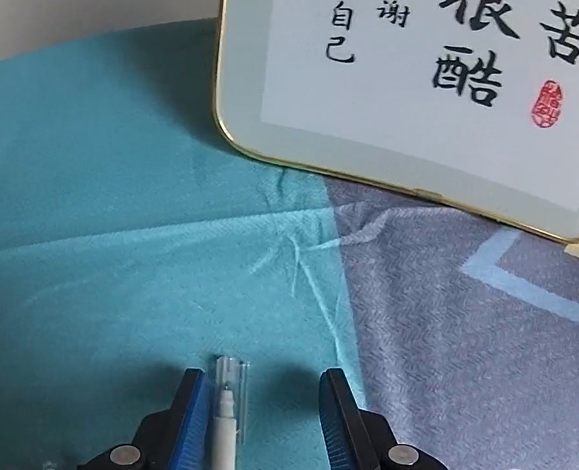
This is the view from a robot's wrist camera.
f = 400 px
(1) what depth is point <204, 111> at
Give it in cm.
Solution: In camera coordinates, point <204, 111> has a depth of 19.3 centimeters.
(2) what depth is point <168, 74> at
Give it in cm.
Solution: In camera coordinates, point <168, 74> has a depth of 21.1 centimeters.
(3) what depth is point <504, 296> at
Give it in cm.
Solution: In camera coordinates, point <504, 296> has a depth of 14.7 centimeters.
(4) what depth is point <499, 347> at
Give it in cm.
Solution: In camera coordinates, point <499, 347> has a depth of 13.5 centimeters.
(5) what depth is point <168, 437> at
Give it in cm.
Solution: In camera coordinates, point <168, 437> has a depth of 8.0 centimeters.
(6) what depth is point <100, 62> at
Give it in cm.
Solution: In camera coordinates, point <100, 62> has a depth of 22.2 centimeters.
